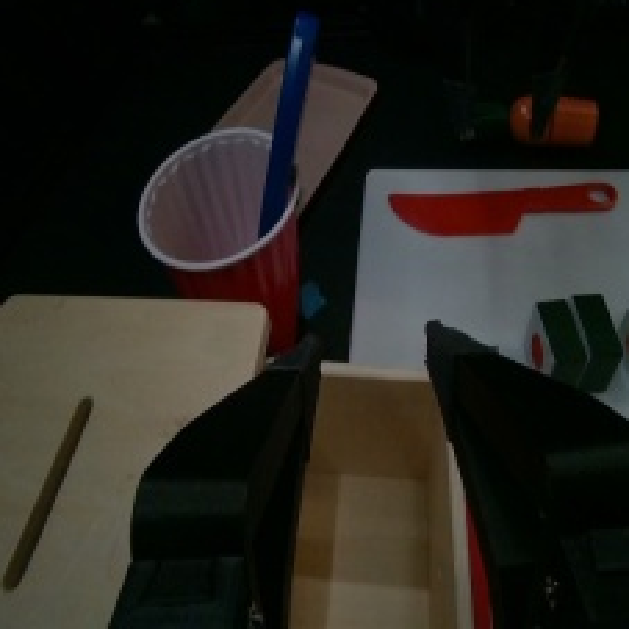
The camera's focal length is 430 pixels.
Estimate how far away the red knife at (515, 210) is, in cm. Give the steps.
Physical size ≈ 17.6 cm
Opposite edges: (401, 217), (614, 204)
Size in pixels = √((614 − 401)² + (217 − 204)²) = 213 px
Depth = focal length × physical size / size in pixels = 430 × 17.6 / 213 = 35.5 cm
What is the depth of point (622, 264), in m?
0.32
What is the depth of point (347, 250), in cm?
35.3
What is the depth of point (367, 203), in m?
0.38
